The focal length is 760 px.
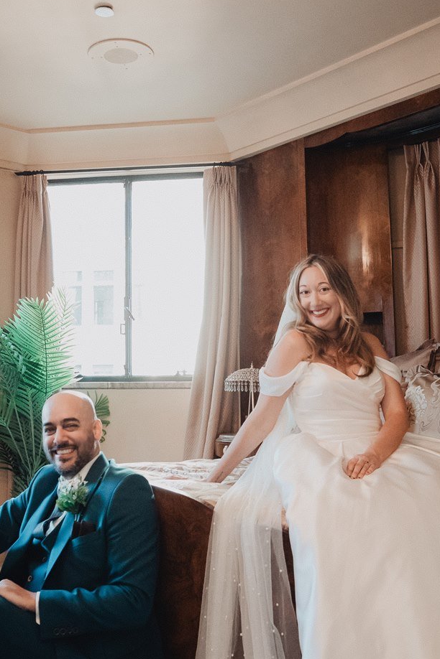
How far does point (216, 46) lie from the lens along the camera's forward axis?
4.43 metres

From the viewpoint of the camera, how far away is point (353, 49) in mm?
4503

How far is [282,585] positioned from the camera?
7.86 ft

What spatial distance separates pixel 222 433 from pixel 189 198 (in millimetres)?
1849

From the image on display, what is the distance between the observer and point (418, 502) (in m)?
2.23

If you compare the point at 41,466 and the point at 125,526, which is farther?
the point at 41,466

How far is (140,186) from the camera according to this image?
5.98 m

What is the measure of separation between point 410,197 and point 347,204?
42 cm

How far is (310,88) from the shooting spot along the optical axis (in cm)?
493

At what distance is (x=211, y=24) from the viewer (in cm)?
413

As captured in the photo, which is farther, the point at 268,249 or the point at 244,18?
the point at 268,249

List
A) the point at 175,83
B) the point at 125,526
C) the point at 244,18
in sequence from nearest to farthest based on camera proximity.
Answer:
1. the point at 125,526
2. the point at 244,18
3. the point at 175,83

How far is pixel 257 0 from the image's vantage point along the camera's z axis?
12.8ft

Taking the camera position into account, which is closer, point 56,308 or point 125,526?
point 125,526

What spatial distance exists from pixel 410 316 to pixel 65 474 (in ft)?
9.55

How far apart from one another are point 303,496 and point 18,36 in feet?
10.4

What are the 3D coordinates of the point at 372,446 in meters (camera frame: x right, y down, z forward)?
(0.50, 0.39, 2.60)

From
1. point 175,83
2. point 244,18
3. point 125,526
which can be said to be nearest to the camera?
point 125,526

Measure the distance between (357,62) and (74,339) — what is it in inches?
105

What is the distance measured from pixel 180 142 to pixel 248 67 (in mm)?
1115

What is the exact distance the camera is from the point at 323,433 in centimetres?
278

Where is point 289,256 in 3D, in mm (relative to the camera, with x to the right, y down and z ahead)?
(460, -504, 5192)

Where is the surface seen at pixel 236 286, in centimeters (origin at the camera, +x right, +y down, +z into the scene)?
(11, -33, 559)
